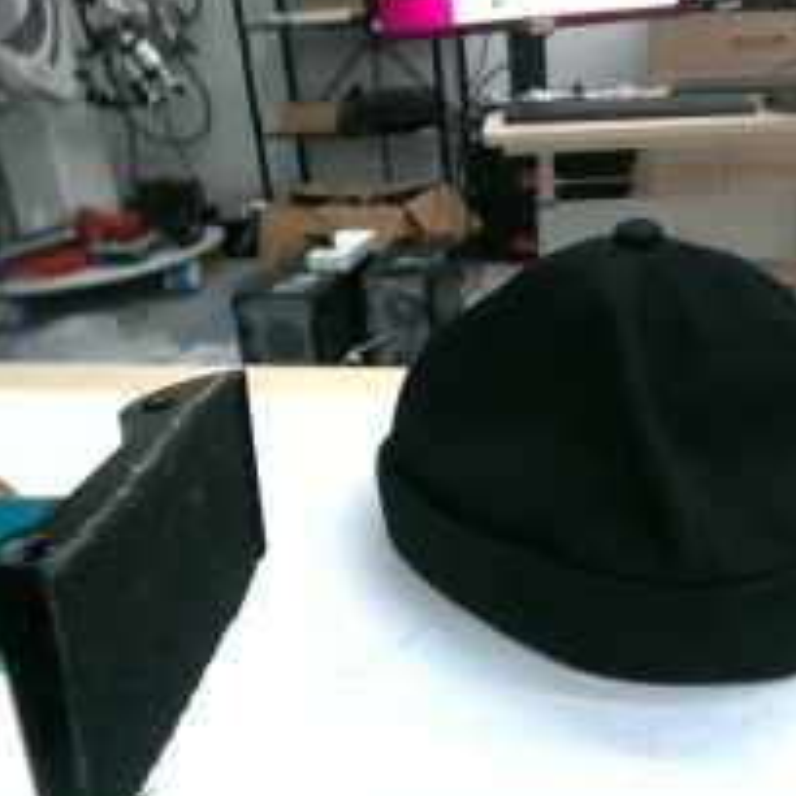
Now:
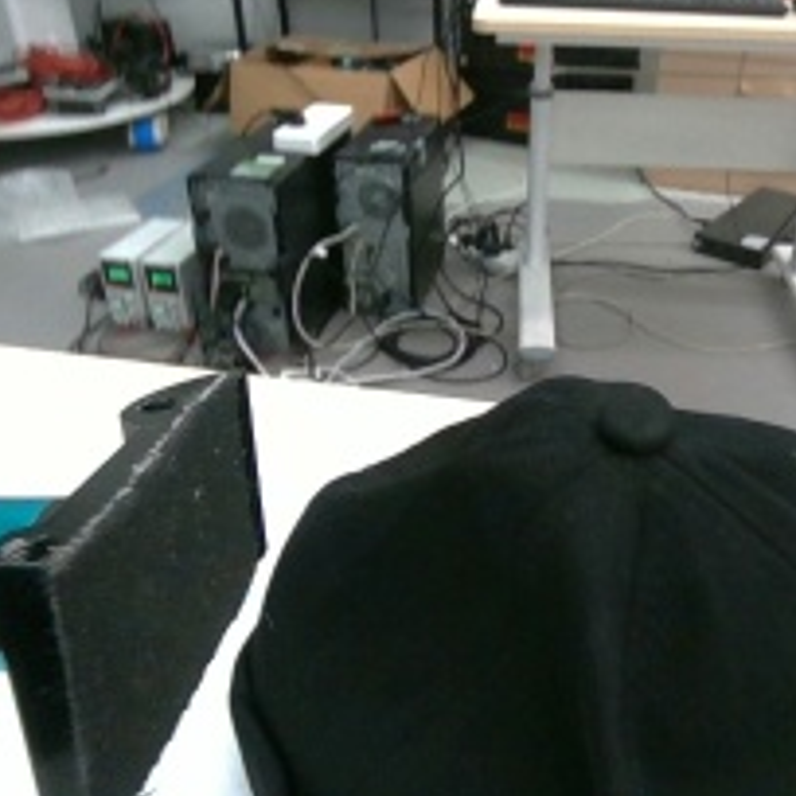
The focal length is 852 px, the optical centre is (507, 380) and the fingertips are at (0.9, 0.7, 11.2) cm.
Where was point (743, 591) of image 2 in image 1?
[715, 317]
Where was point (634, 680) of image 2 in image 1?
[651, 374]
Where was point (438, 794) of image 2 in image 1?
[530, 472]
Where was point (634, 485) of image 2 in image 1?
[640, 261]
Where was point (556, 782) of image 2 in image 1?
[607, 440]
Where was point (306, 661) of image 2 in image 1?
[426, 434]
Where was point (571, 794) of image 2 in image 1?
[617, 444]
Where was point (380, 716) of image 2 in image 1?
[484, 443]
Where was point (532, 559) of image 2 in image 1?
[577, 309]
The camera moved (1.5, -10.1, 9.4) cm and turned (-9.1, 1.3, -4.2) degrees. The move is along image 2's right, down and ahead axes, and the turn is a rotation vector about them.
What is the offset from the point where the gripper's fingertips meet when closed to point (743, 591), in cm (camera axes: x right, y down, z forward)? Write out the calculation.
In image 1: (715, 317)
Lens distortion: small
Without the rotation = (715, 317) rotated by (9.1, -1.3, 4.2) degrees = (708, 194)
Parallax in y = 194 - 591 = -397 px
Pixels from centre = 194 - 380 = -186 px
Depth = (focal length × move down - pixels from centre × move ahead) / parallax = (852 × (-10.1) - (-186) × 9.4) / (-397) = (-8605.2 - (-1748.4)) / (-397) = -6856.8 / (-397) = 17.3 cm
Right of the camera = (x - centre x) × depth / focal length = (743 - 507) × 17.3 / 852 = 4.8 cm
Down from the camera = (y - centre y) × depth / focal length = (591 - 380) × 17.3 / 852 = 4.3 cm
From the fingertips = (right, down, depth) - fingertips = (4.8, 4.3, 17.3) - (0.9, 0.7, 11.2) = (3.9, 3.6, 6.1) cm
Between the fingers? no
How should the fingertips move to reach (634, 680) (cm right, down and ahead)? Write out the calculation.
In image 1: (651, 374)
Lens distortion: small
Without the rotation = (651, 374) rotated by (9.1, -1.3, 4.2) degrees = (638, 248)
Parallax in y = 248 - 680 = -432 px
Pixels from centre = 248 - 380 = -132 px
Depth = (focal length × move down - pixels from centre × move ahead) / parallax = (852 × (-10.1) - (-132) × 9.4) / (-432) = (-8605.2 - (-1240.8)) / (-432) = -7364.4 / (-432) = 17.0 cm
Right of the camera = (x - centre x) × depth / focal length = (634 - 507) × 17.0 / 852 = 2.5 cm
Down from the camera = (y - centre y) × depth / focal length = (680 - 380) × 17.0 / 852 = 6.0 cm
From the fingertips = (right, down, depth) - fingertips = (2.5, 6.0, 17.0) - (0.9, 0.7, 11.2) = (1.6, 5.3, 5.8) cm
Between the fingers? no
